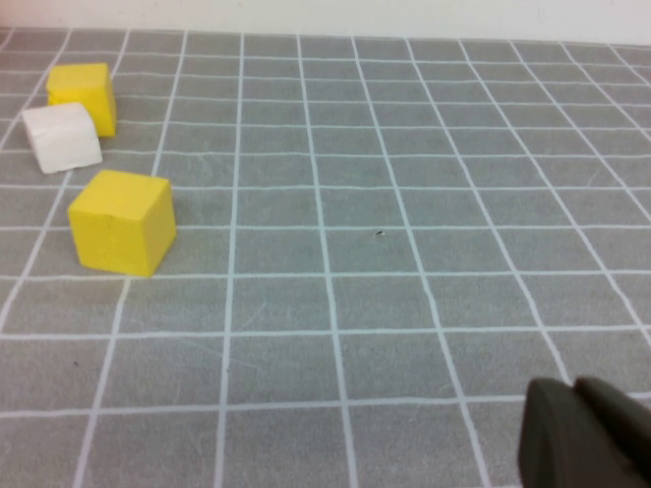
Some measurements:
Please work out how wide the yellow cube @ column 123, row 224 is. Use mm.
53
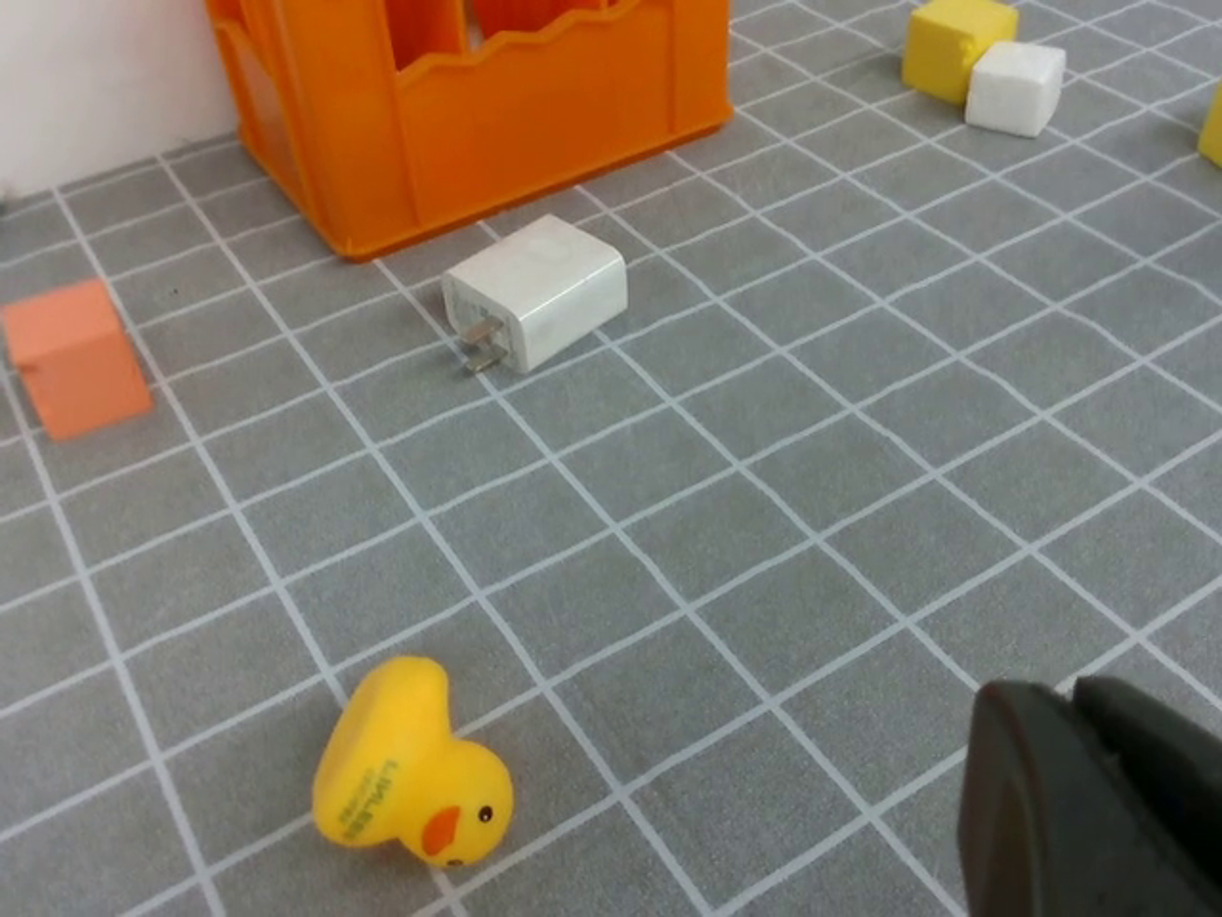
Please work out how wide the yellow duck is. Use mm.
44
